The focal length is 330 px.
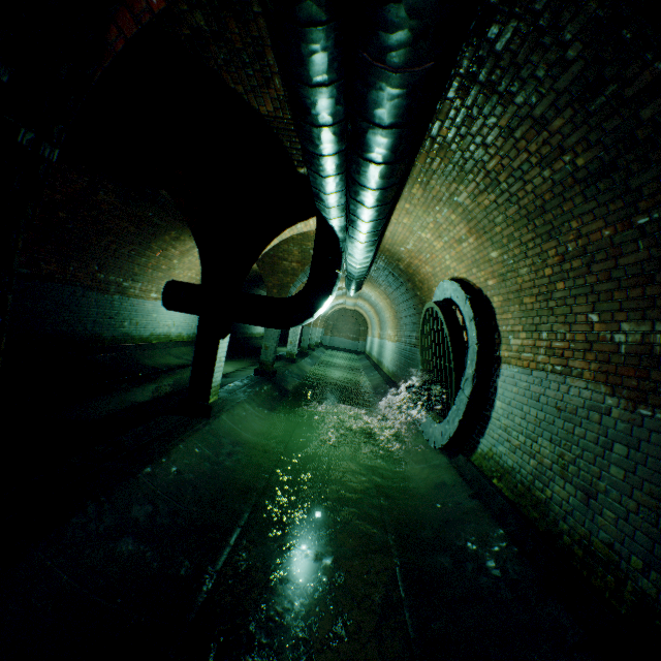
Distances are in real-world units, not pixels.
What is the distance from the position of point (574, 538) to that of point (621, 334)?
6.23ft

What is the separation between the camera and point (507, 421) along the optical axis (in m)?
4.49

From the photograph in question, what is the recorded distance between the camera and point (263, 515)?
4102 mm

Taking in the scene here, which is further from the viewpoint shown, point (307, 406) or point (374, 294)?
point (374, 294)

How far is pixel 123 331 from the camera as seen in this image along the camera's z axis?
1091cm

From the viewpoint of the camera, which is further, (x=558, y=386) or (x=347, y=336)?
(x=347, y=336)

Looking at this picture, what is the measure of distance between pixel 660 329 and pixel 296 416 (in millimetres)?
6964

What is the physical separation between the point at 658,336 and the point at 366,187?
106 inches

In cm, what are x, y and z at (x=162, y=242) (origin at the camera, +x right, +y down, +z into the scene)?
(-555, -292, 1094)

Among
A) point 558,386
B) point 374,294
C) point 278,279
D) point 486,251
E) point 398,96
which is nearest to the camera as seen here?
point 398,96

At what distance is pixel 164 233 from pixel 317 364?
462 inches

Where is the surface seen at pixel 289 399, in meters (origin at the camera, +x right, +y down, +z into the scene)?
(-1.20, 2.03, 9.76)

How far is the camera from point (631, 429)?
2629 millimetres

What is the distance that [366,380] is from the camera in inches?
653

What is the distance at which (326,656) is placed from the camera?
8.15ft

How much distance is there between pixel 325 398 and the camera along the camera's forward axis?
11609mm

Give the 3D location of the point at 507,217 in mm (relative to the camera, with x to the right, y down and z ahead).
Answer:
(2204, -1408, 4113)

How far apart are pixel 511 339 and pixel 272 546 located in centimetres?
404

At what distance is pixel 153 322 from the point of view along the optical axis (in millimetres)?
12523

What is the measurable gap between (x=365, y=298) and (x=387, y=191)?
18243mm

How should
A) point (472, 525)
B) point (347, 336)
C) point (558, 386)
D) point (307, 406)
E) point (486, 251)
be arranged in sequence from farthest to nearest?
point (347, 336) > point (307, 406) > point (486, 251) > point (472, 525) > point (558, 386)

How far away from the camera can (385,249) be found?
8.98 meters

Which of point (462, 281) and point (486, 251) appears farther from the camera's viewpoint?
point (462, 281)
